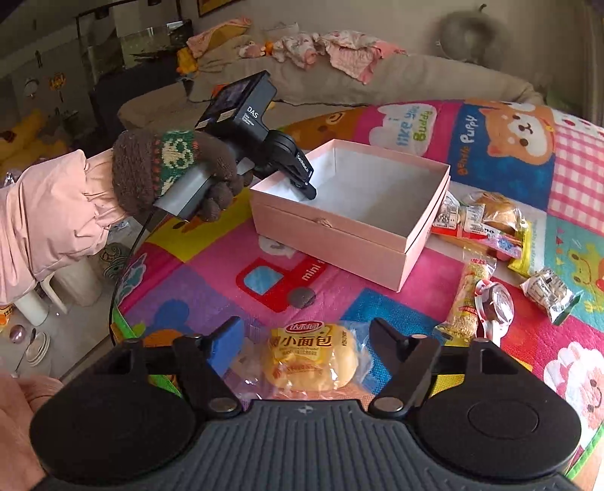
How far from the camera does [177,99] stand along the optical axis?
1.763 meters

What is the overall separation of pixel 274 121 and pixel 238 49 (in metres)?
0.949

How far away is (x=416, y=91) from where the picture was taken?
944 millimetres

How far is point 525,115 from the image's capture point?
0.363 m

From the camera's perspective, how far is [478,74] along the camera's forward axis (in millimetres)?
754

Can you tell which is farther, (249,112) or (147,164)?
(249,112)

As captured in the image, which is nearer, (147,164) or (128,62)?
(147,164)

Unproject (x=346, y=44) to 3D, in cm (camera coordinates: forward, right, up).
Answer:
(99.8, 17.6, 94.0)

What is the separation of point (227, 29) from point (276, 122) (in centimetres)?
110.4

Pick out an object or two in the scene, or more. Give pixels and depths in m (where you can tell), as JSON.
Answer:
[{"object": "long yellow bar", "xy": [470, 298], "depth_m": 0.234}, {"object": "wrapped small bread bun", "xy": [312, 357]}, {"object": "floor", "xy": [70, 335], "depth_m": 0.393}, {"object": "pink open box", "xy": [351, 234], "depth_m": 0.271}, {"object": "colourful cartoon mat", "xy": [211, 287], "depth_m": 0.302}, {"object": "clear round packet", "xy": [496, 306]}]

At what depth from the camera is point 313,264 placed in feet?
1.058

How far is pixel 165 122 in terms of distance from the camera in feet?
4.784

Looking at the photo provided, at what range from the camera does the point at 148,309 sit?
282mm

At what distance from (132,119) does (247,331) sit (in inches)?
79.16

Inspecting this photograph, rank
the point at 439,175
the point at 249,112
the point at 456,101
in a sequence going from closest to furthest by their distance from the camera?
the point at 249,112, the point at 439,175, the point at 456,101

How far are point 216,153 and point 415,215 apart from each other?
0.269 m

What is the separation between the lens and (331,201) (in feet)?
1.362

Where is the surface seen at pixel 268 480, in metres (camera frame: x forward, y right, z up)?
(0.035, -0.006, -0.037)
